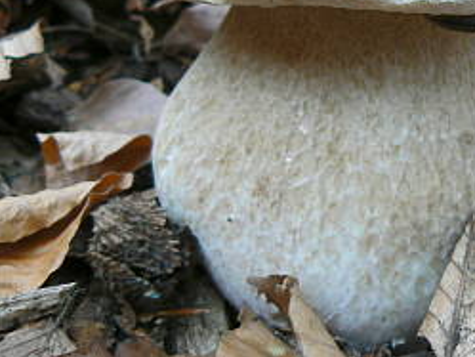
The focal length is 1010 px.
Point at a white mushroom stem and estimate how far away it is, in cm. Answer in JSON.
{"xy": [330, 157], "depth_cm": 22.2}
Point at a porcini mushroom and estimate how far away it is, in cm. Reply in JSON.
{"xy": [338, 33], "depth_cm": 22.6}
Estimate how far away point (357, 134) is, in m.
0.22
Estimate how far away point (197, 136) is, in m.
0.23
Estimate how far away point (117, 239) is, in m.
0.23
